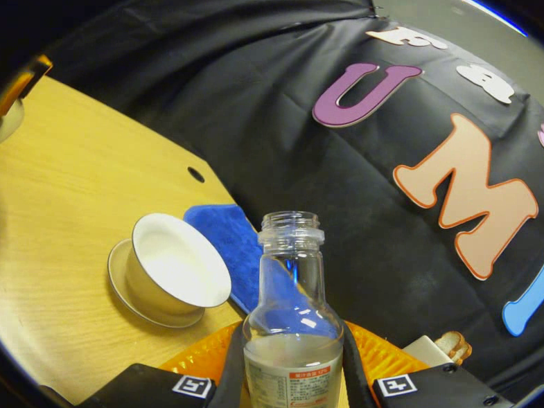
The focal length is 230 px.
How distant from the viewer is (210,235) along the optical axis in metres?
0.33

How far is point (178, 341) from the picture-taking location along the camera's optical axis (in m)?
0.16

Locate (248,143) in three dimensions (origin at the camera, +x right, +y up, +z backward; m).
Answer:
(-0.073, 0.207, -0.634)

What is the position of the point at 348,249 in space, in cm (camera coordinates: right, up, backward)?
(16.8, -11.1, -45.4)

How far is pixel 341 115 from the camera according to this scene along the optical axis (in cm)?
48.3

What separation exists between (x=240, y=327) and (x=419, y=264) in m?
0.42

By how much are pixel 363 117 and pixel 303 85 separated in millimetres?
308

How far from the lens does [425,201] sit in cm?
39.0

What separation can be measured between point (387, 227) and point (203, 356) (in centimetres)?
44.6

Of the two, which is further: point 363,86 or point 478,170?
point 363,86

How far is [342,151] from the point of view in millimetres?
504

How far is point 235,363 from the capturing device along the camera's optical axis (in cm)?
7.8

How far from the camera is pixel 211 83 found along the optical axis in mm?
596

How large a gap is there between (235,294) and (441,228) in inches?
17.03

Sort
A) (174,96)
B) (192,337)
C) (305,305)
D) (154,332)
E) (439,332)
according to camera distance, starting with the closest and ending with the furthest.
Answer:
1. (305,305)
2. (154,332)
3. (192,337)
4. (439,332)
5. (174,96)

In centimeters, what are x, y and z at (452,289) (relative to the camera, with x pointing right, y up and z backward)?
(39.0, -20.2, -32.2)

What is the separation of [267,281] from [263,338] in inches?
1.40

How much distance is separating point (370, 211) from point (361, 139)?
0.673 feet

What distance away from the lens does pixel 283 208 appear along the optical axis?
545mm

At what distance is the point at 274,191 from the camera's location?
56.5cm

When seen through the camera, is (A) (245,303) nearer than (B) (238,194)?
Yes

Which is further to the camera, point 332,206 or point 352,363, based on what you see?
point 332,206

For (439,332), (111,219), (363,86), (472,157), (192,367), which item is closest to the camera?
(192,367)
